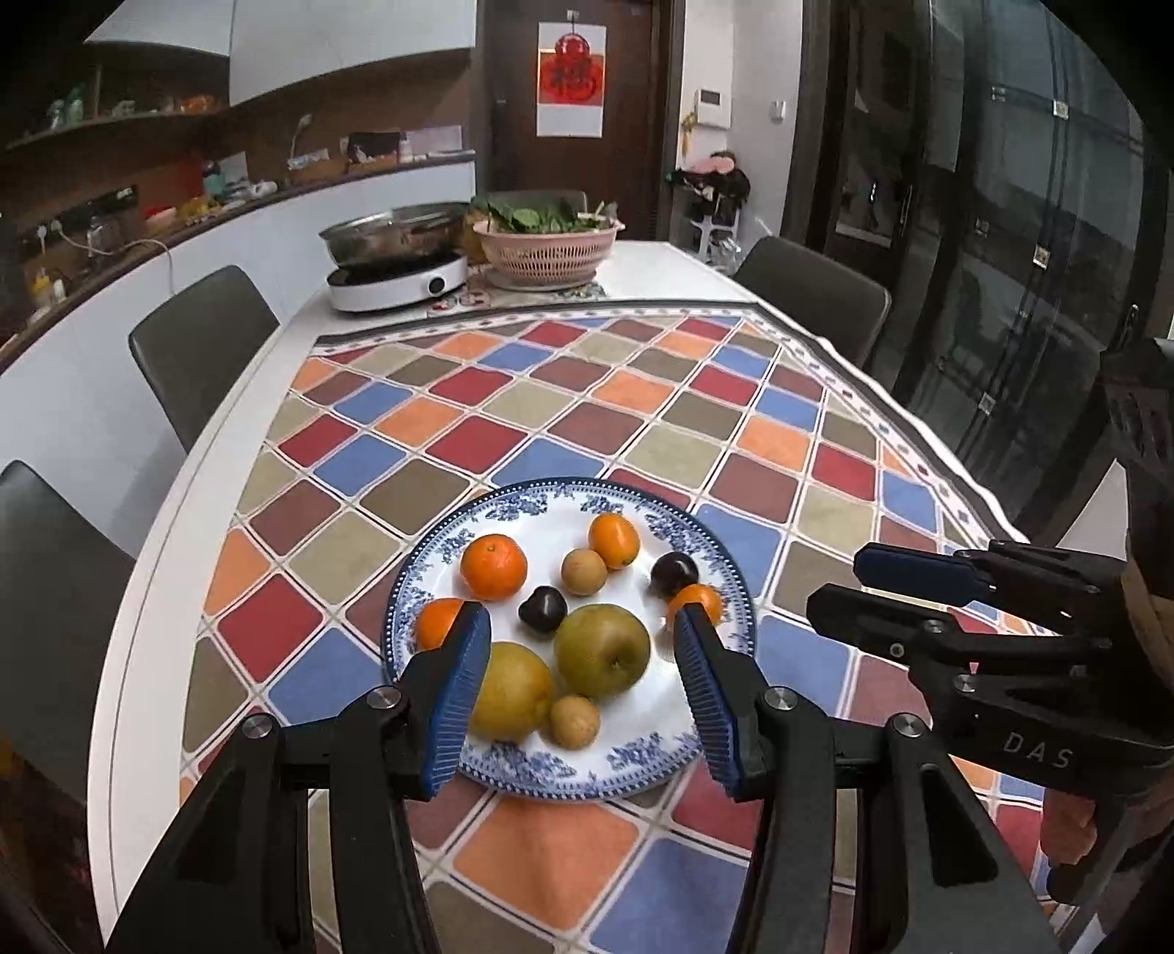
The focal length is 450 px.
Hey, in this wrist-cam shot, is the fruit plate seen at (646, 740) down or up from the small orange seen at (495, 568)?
down

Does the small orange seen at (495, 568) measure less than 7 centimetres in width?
yep

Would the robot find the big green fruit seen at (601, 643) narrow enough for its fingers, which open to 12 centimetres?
yep

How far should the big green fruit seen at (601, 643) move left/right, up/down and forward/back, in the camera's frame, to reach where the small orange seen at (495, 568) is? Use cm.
left 6 centimetres, then up 3 centimetres, then forward 5 centimetres

